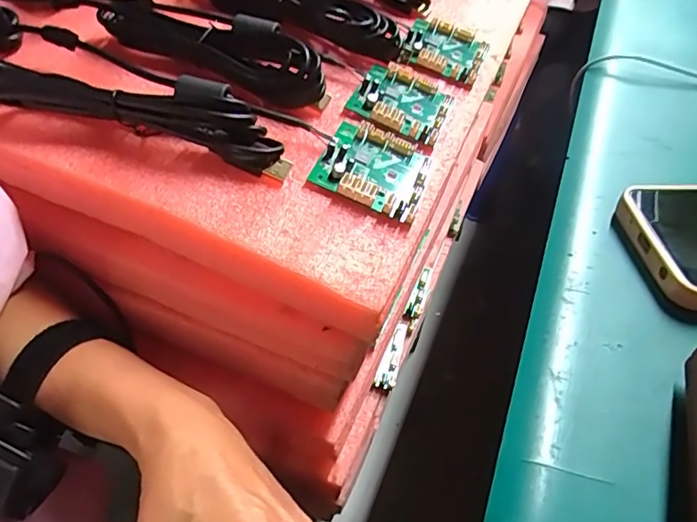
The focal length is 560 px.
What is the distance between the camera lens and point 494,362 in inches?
47.92

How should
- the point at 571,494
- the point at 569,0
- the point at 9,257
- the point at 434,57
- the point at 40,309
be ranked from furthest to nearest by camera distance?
the point at 569,0
the point at 434,57
the point at 40,309
the point at 9,257
the point at 571,494

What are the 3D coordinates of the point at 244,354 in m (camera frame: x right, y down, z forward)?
(-0.058, 0.052, 0.309)

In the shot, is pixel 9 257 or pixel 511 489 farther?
pixel 9 257

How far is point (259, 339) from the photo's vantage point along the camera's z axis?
298 millimetres

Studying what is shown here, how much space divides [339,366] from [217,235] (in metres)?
0.09

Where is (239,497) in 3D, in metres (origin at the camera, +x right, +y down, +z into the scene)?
(-0.041, 0.089, 0.207)

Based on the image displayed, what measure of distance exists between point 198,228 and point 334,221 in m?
0.07

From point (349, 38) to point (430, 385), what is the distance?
0.96m

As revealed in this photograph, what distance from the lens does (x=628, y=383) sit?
0.24 meters

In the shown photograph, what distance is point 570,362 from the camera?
0.802 feet

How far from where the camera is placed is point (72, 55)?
0.34 meters

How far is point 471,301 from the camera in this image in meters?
1.33

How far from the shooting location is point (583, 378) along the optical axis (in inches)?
9.44

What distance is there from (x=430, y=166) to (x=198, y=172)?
12.7 centimetres

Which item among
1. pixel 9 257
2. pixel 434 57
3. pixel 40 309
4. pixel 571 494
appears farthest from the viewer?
pixel 434 57

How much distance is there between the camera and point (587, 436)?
0.22 metres

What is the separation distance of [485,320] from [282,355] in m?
1.04

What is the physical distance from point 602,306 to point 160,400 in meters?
0.21

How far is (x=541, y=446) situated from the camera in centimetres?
21.3

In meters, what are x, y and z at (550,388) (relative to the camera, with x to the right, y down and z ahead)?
(0.084, 0.054, 0.233)

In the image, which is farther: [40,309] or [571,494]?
[40,309]
